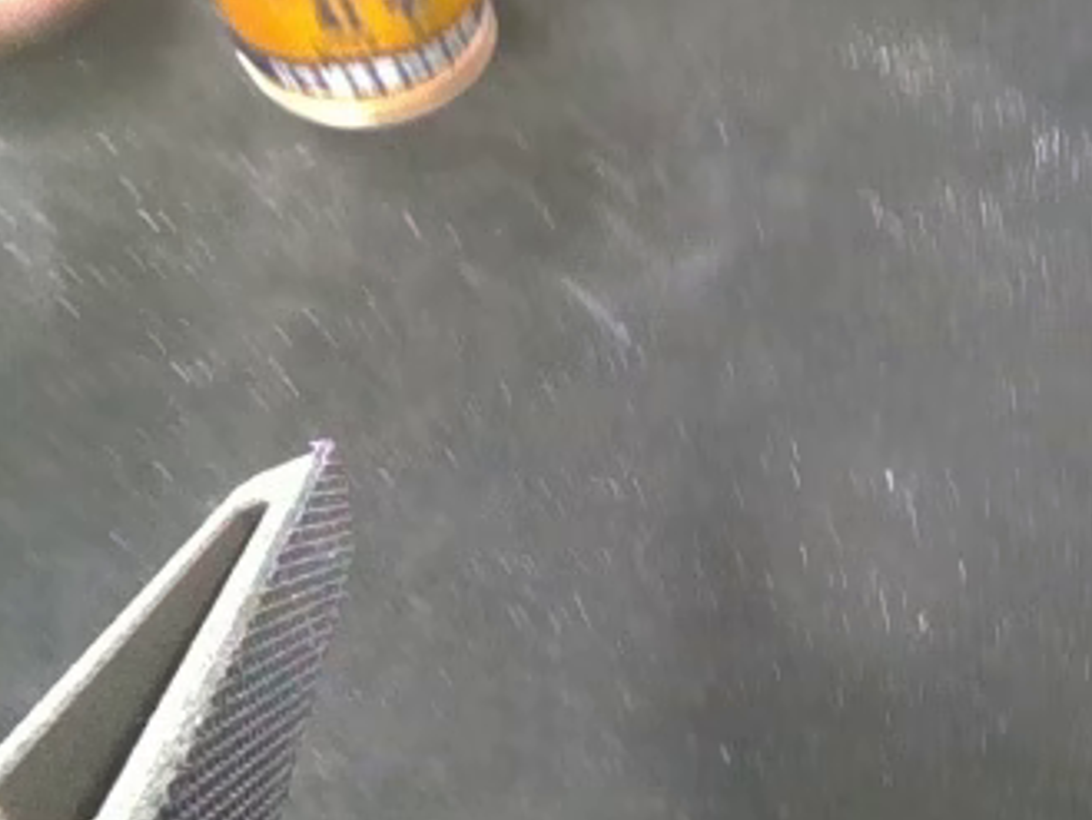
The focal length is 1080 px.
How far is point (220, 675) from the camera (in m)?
0.094
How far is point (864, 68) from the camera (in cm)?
26.6
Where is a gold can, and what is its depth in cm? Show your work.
Pixel: (343, 11)
Endpoints: (230, 33), (496, 33)
Span in the image = 496 - 230 = 266 px
True span ≈ 6.1 cm
Distance from the camera = focal length · true span / span in the image = 1080 · 6.1 / 266 = 24.8 cm
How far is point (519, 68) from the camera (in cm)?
26.5
